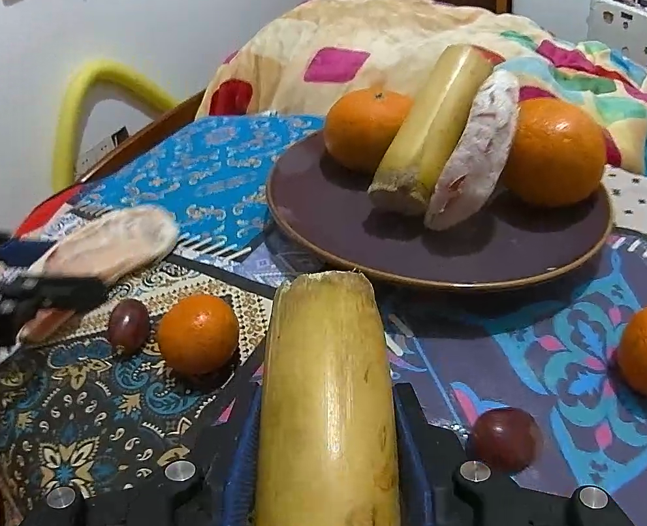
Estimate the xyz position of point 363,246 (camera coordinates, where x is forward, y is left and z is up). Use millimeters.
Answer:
(190, -19, 8)

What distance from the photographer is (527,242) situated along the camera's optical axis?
0.181 meters

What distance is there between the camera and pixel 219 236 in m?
0.225

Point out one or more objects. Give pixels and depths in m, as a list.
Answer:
- segment [119, 247]: 0.209 m
- brown plate [498, 250]: 0.180 m
- dark red fruit [129, 325]: 0.161 m
- small orange [198, 334]: 0.139 m

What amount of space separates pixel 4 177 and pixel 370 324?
1.225 meters

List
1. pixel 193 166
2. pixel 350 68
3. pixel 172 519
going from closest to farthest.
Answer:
pixel 172 519, pixel 193 166, pixel 350 68

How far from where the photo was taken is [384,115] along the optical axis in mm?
220

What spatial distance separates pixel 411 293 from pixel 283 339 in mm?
81

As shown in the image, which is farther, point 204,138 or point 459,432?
point 204,138

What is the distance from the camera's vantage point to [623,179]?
0.222 m

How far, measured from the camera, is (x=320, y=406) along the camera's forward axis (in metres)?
0.089

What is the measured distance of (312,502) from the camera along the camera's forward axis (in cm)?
7.2

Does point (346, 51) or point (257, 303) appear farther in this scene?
point (346, 51)

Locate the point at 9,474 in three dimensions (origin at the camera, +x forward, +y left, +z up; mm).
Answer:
(119, 140, -89)

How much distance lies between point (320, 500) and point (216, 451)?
0.98 inches

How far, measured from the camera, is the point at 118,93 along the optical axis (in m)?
1.136

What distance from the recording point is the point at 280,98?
60.7 cm

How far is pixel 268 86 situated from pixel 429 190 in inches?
21.77
